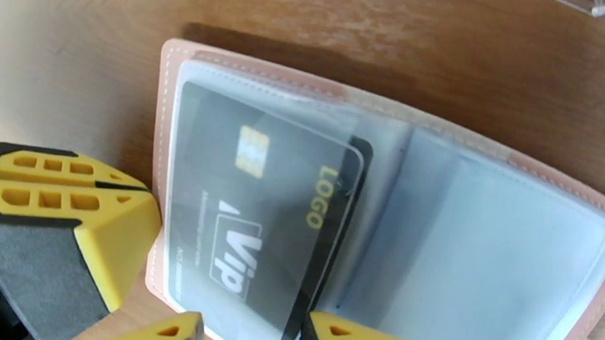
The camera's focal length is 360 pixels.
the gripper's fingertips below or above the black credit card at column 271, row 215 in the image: below
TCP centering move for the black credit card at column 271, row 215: 1 mm to the left; 26 mm up
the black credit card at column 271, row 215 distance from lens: 90 mm
